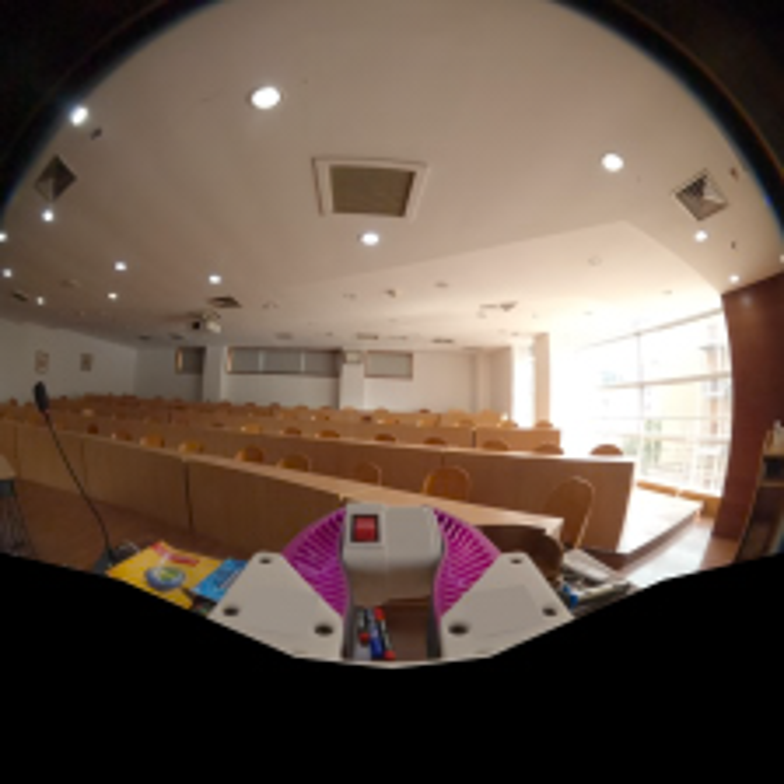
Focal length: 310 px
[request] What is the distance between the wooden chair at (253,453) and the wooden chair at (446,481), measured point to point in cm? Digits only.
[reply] 207.6
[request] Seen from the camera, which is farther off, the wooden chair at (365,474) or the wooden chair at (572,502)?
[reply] wooden chair at (365,474)
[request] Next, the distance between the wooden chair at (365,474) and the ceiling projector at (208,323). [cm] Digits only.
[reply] 295.1
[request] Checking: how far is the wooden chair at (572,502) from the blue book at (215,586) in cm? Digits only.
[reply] 207.8
